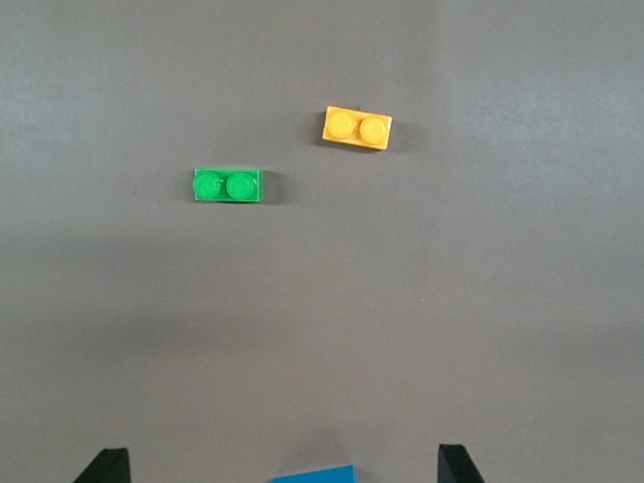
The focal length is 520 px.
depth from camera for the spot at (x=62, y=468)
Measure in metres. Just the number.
0.581
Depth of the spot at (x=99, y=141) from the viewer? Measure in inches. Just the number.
21.2
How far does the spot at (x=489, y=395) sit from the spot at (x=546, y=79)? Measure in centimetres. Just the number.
33.5
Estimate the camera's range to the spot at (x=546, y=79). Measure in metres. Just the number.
0.523
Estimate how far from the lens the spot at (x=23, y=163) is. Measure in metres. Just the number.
0.542
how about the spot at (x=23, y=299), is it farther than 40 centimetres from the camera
yep
